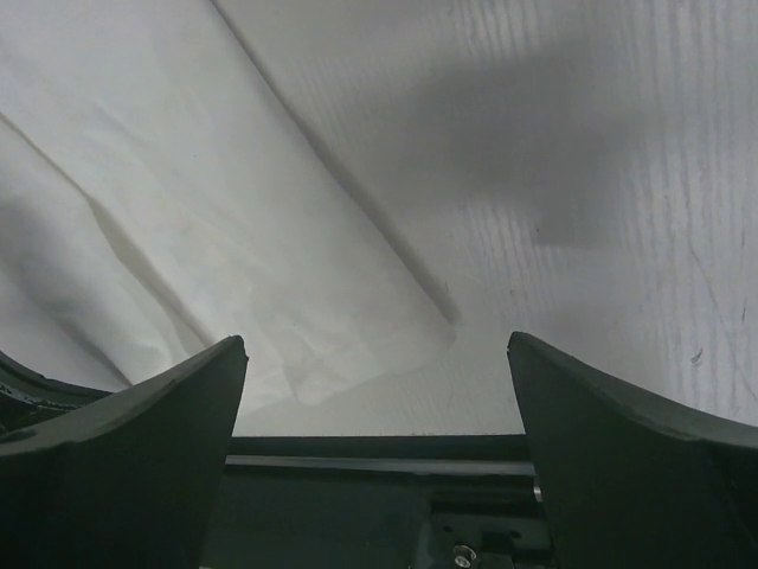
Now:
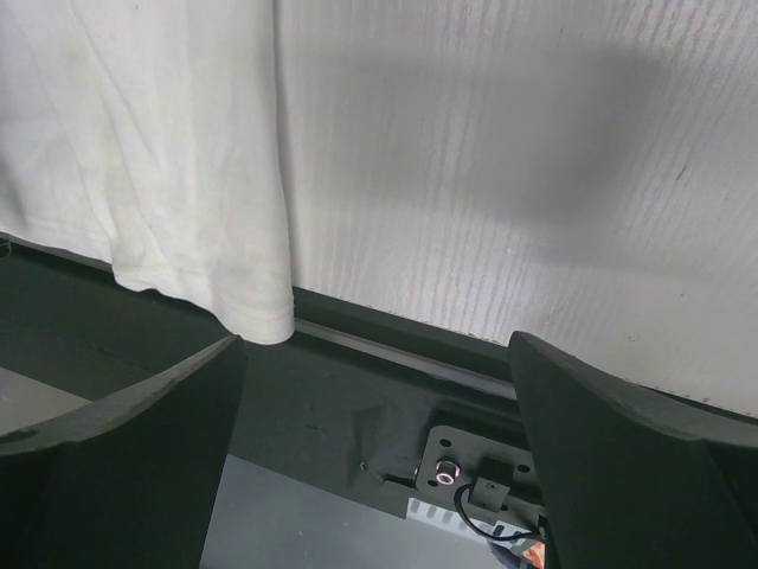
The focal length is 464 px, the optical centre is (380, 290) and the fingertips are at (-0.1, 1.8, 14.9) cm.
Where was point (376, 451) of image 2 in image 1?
[413, 553]
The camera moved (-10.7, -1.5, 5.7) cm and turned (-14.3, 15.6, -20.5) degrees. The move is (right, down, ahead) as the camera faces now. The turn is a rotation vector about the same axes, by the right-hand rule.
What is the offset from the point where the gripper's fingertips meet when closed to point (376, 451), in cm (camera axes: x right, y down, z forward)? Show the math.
Match in image 1: (413, 553)
Lens distortion: small
Corrected for the turn = (413, 553) rotated by (14.3, -15.6, 20.5) degrees = (220, 399)
Disparity in x = 220 − 376 = -156 px
Pixels from centre = 220 − 380 = -160 px
Depth = (focal length × move right − pixels from centre × move ahead) / disparity = (464 × (-10.7) − (-160) × 5.7) / (-156) = (-4964.8 − (-912)) / (-156) = -4052.8 / (-156) = 26.0 cm
Right of the camera = (x − centre x) × depth / focal length = (376 − 380) × 26.0 / 464 = -0.2 cm
Down from the camera = (y − centre y) × depth / focal length = (451 − 290) × 26.0 / 464 = 9.0 cm
From the fingertips = (right, down, depth) − fingertips = (-0.2, 9.0, 26.0) − (-0.1, 1.8, 14.9) = (-0.1, 7.2, 11.1) cm
Would closing now pinch that exact spot? no
